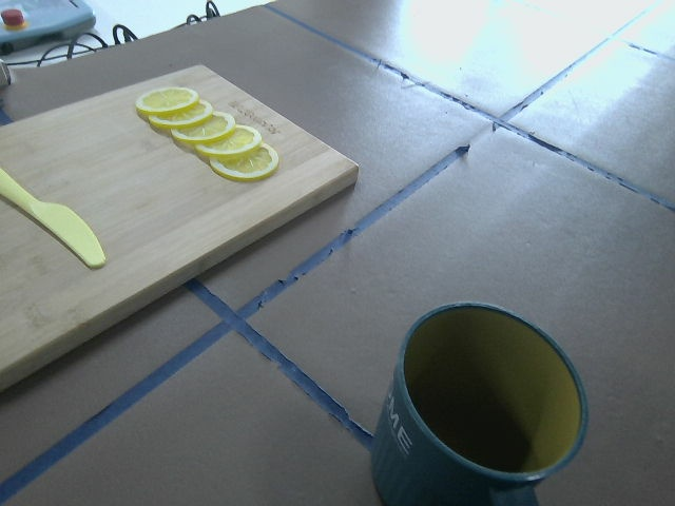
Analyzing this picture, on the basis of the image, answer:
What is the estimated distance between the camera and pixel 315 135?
0.502 m

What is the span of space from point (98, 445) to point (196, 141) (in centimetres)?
26.0

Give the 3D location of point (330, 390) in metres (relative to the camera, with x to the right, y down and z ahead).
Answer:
(-0.005, 0.084, 0.305)

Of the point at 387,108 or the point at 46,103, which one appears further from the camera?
the point at 387,108

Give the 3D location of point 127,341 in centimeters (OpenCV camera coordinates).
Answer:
(-13.5, 5.4, 31.3)

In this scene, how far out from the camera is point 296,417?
11.42 inches

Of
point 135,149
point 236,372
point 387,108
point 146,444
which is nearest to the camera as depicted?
point 146,444

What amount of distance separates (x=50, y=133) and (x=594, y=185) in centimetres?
51.6

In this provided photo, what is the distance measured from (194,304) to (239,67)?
35.6 centimetres

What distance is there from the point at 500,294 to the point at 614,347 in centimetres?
8.6

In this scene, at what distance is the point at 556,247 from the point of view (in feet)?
1.386

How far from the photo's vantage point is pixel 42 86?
50.6 centimetres

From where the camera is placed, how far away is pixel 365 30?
0.703 m

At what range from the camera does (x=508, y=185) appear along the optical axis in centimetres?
47.8

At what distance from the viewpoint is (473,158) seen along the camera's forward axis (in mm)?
504

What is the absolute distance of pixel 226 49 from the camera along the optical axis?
615mm

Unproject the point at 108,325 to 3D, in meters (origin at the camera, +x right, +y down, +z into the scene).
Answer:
(-0.147, 0.044, 0.314)

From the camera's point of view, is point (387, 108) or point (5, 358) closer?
point (5, 358)

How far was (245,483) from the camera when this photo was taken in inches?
10.29

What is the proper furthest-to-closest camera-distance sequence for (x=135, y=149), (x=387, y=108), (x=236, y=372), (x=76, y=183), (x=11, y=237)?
1. (x=387, y=108)
2. (x=135, y=149)
3. (x=76, y=183)
4. (x=11, y=237)
5. (x=236, y=372)

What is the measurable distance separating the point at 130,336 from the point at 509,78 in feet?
1.854

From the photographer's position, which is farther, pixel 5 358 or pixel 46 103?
pixel 46 103

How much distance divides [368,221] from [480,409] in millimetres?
193
